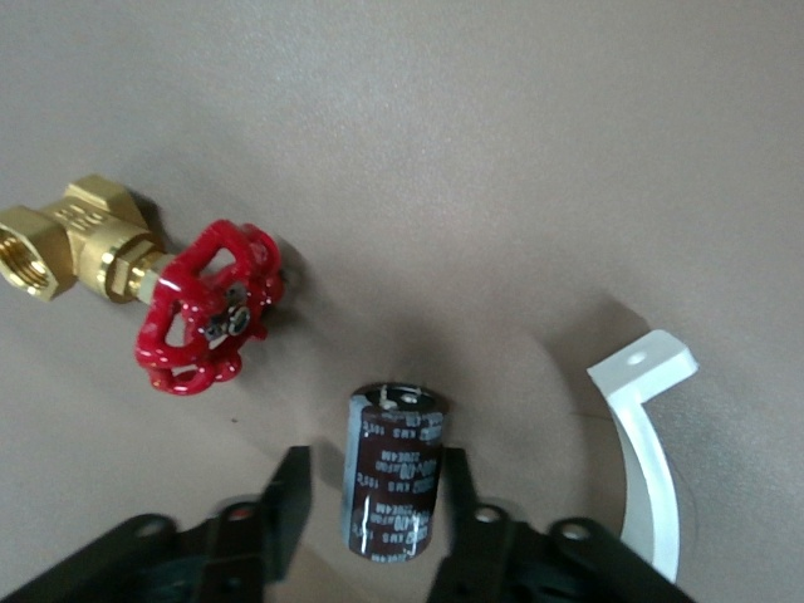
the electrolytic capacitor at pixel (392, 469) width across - 2.8 cm
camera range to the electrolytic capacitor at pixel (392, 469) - 13.7 cm
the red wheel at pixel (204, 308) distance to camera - 11.4 cm
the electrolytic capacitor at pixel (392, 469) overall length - 5.2 cm
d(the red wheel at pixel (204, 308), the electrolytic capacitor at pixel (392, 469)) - 6.7 cm
